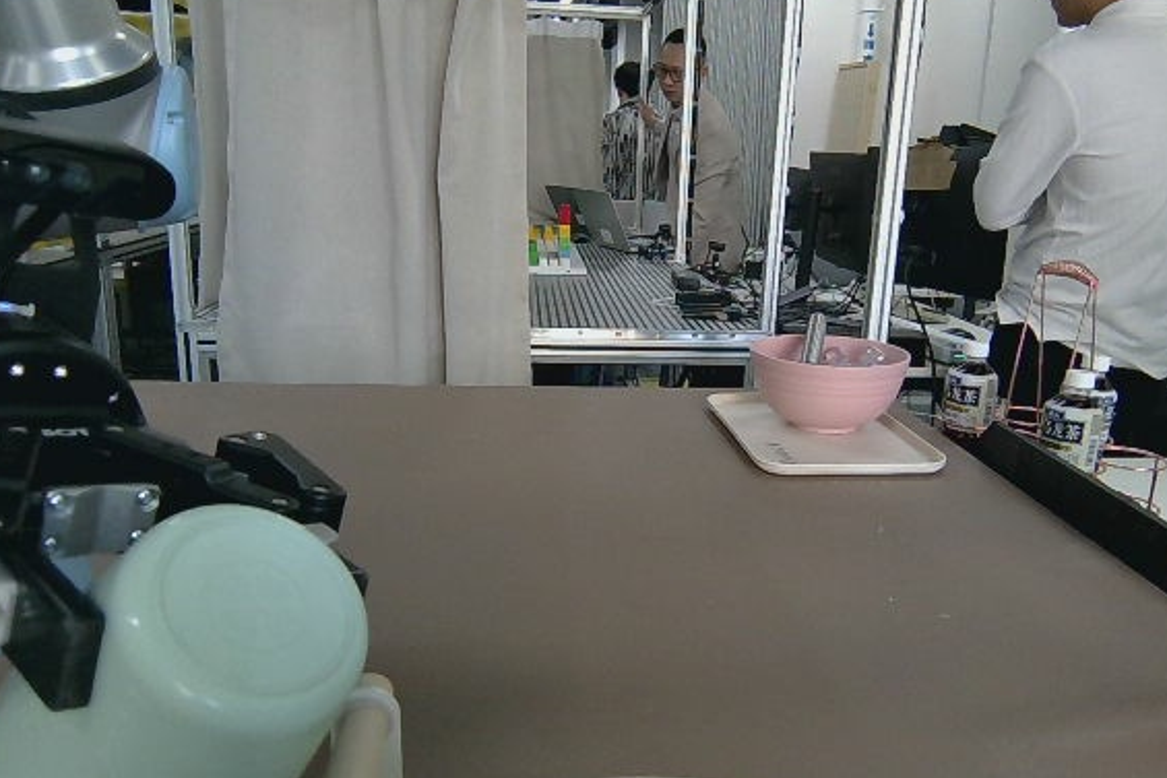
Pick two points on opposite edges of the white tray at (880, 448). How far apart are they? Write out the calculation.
Real span ≈ 25.9 cm
Opposite edges: (725, 426), (943, 464)
Span in the image = √((943 - 725)² + (464 - 426)²) = 221 px
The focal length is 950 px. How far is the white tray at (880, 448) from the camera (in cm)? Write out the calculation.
Distance from the camera = focal length × real span / span in the image = 950 × 25.9 / 221 = 111.3 cm
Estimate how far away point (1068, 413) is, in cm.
105.5
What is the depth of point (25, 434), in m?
0.270
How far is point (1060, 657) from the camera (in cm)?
67.2
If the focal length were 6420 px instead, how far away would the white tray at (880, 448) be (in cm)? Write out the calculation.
Distance from the camera = focal length × real span / span in the image = 6420 × 25.9 / 221 = 752.4 cm
